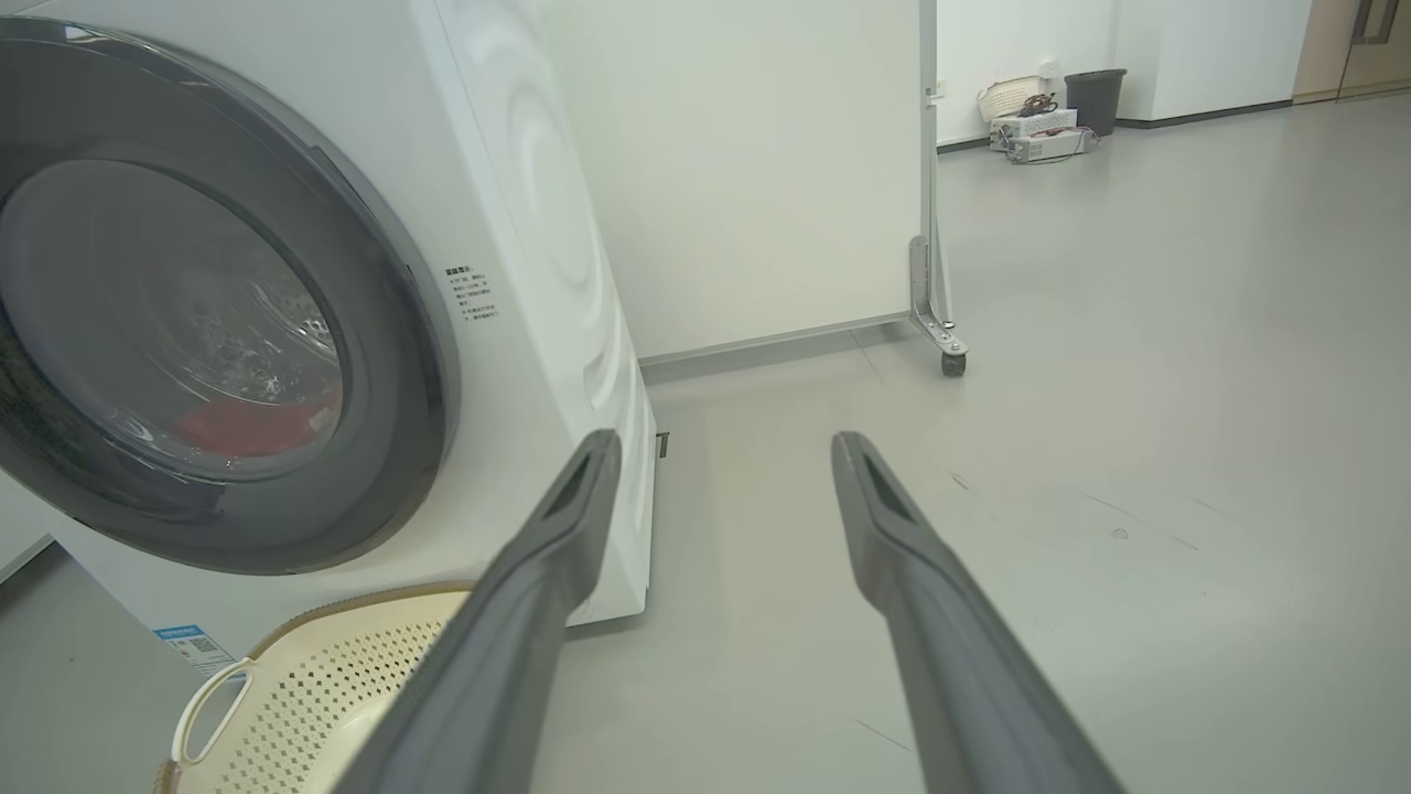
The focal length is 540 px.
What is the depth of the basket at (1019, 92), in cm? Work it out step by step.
Actual size ≈ 28.5 cm
Edge pixels: (979, 107), (1044, 84)
Size in the image = √((1044 − 979)² + (107 − 84)²) = 69 px
Depth = focal length × actual size / size in the image = 540 × 28.5 / 69 = 223.0 cm
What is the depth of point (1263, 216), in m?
1.393
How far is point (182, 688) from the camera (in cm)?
71.2
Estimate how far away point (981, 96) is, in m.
2.438
